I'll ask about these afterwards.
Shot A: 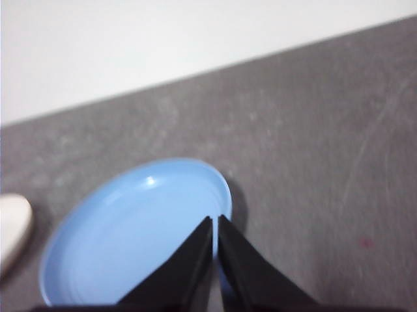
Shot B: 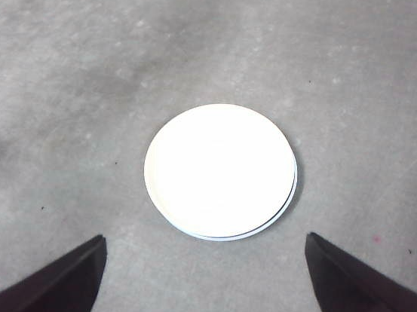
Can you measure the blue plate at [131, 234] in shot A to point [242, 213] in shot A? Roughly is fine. 121 mm
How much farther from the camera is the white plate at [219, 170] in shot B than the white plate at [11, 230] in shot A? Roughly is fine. 107 mm
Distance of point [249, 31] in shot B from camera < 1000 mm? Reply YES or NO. YES
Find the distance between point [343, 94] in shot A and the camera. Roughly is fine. 432 mm
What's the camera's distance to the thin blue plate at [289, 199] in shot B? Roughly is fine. 445 mm
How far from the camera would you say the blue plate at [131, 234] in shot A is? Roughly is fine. 315 mm
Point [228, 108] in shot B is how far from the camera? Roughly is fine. 535 mm
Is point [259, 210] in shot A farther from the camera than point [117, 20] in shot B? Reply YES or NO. NO
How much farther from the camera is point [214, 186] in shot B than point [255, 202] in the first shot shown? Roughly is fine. 168 mm
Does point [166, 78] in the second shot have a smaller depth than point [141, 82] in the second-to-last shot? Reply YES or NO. YES
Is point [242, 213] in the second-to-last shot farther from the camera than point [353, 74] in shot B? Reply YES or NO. NO
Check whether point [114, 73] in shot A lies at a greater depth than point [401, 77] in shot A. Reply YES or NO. YES
